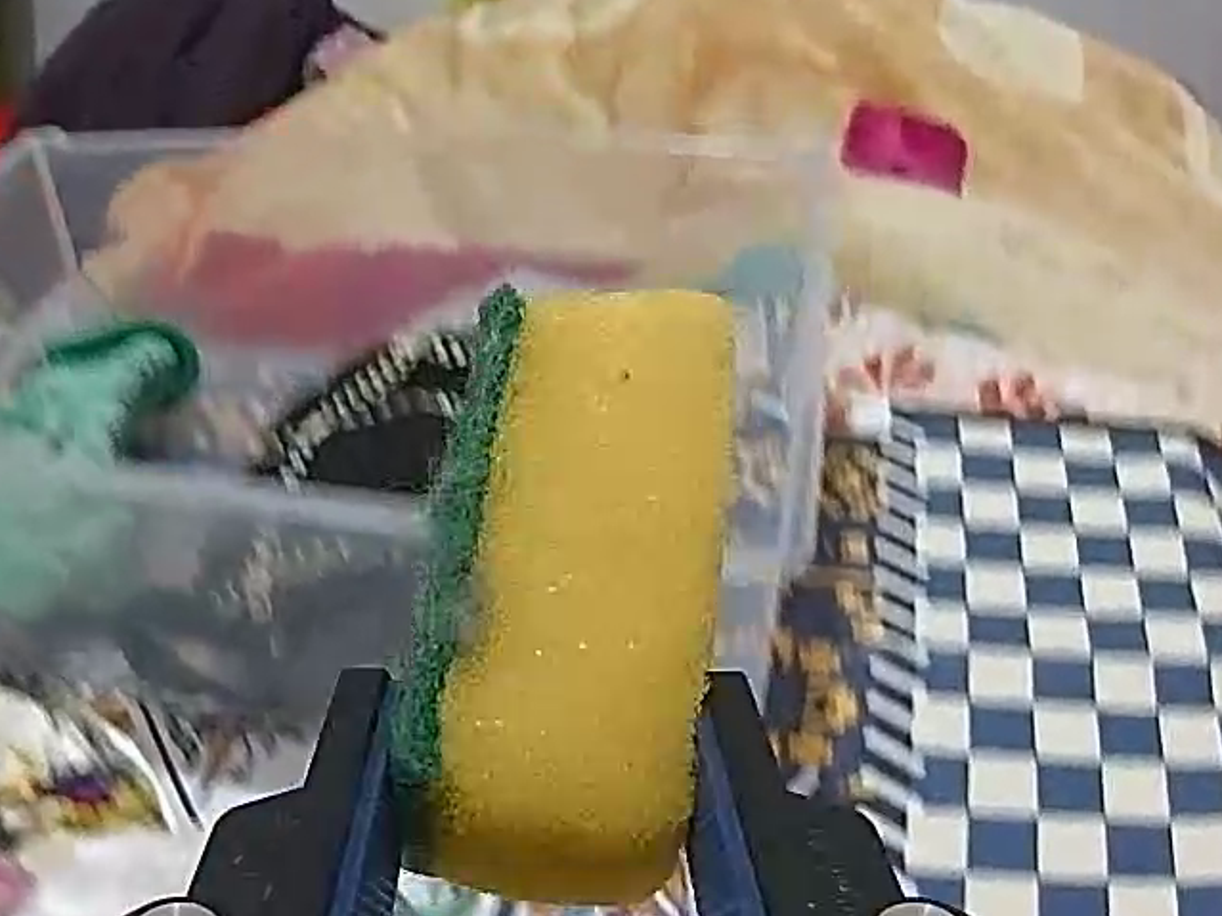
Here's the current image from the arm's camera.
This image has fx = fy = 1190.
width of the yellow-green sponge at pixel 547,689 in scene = 1.1 inches.
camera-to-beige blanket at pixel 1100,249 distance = 26.3 inches.
